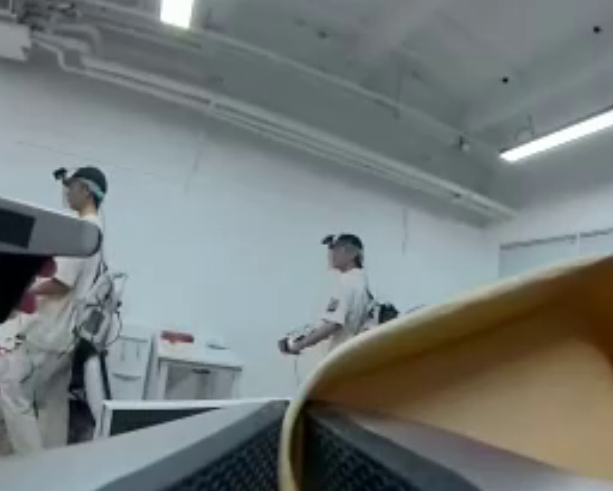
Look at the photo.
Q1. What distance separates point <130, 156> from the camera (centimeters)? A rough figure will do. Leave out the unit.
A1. 325

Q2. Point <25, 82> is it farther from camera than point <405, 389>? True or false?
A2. True.

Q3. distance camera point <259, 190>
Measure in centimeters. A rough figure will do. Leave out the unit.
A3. 369

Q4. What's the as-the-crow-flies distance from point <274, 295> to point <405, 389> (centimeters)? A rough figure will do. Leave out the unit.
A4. 354

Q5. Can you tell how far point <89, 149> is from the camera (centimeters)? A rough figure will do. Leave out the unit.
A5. 311

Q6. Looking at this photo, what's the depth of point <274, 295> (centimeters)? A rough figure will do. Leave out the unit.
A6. 361

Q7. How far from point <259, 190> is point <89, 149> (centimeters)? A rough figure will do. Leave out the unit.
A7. 175

